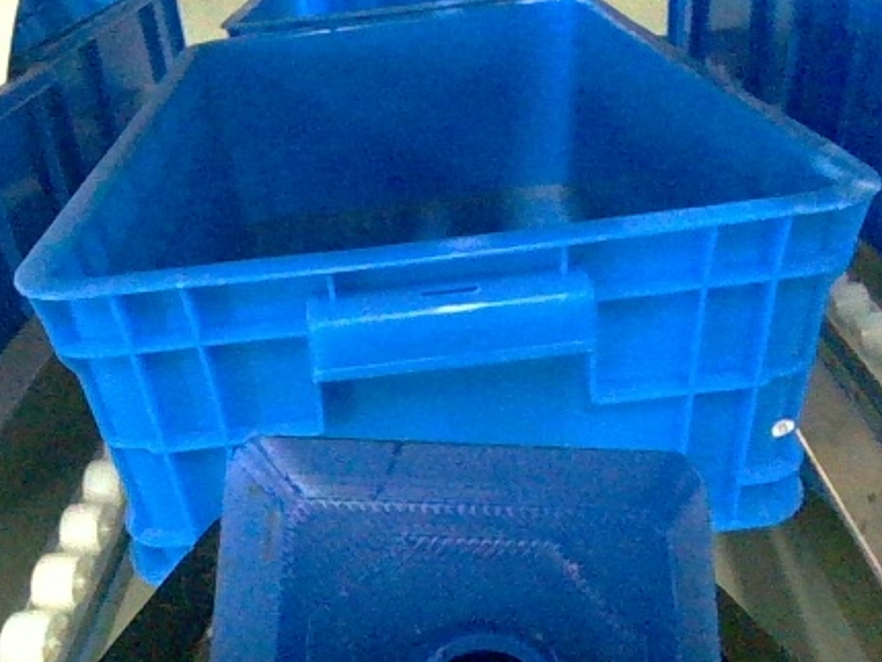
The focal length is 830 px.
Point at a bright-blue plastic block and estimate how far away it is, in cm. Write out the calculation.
Position in the image: (517, 249)
Edges: (40, 314), (853, 246)
Span in pixels = √((853 - 40)² + (314 - 246)²) = 816 px
Actual span ≈ 29.5 cm
Depth = focal length × actual span / span in pixels = 830 × 29.5 / 816 = 30.0 cm
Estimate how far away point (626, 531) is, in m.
0.07
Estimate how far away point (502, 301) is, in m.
0.29
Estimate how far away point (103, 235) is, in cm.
37.2
